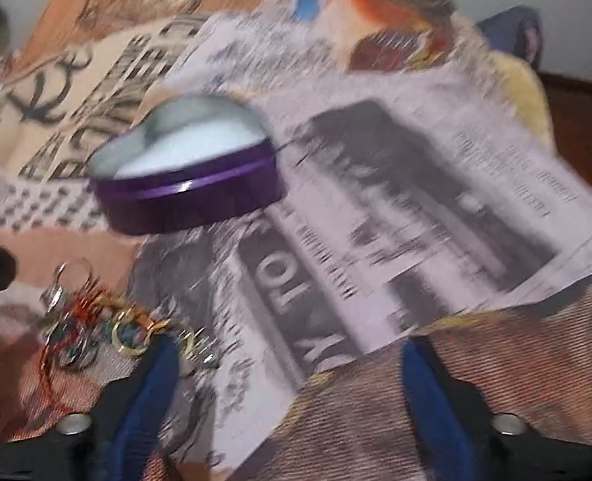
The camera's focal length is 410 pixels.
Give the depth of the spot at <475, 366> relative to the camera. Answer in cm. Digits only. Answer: 13.1
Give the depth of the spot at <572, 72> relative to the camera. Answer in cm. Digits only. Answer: 142.4
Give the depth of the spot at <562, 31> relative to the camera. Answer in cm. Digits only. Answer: 128.1
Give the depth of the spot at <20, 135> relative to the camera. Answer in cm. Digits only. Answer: 27.5
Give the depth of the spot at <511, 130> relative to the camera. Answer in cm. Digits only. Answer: 25.6
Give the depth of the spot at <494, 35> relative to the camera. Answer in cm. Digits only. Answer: 116.3
